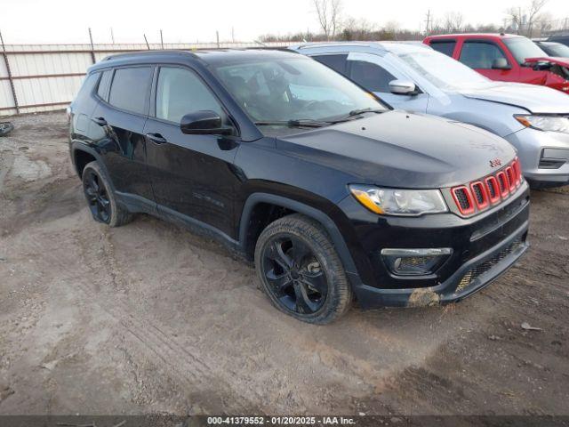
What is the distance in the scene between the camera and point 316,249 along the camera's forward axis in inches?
109

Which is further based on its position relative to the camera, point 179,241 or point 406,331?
point 179,241

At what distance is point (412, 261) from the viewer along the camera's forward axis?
2.56m

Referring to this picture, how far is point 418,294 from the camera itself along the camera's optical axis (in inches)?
103

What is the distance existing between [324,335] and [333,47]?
4.67 m

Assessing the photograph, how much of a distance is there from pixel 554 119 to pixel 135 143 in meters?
4.29

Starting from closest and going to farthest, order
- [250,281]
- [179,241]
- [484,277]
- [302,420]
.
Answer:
1. [302,420]
2. [484,277]
3. [250,281]
4. [179,241]

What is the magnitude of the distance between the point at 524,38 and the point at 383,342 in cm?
812

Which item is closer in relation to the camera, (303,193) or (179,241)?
(303,193)

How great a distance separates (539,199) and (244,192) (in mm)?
3888

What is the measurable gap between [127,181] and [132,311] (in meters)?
1.43

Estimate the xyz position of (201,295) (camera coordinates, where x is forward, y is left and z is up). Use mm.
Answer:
(3490, 648, -641)

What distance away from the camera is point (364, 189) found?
2516 millimetres

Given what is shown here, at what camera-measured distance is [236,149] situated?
3070 millimetres

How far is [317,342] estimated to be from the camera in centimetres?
289

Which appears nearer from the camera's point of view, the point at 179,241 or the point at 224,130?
the point at 224,130

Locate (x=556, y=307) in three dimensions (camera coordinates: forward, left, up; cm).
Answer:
(312, -190, -65)

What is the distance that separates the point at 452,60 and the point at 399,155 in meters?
4.34

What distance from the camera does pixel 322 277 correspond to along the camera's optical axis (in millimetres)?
2828

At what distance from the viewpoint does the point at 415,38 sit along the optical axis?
126ft

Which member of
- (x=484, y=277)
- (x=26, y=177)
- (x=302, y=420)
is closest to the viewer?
(x=302, y=420)

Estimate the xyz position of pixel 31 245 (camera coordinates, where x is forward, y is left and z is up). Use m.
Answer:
(4.61, 2.60, -0.33)

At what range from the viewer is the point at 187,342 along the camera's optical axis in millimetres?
2953
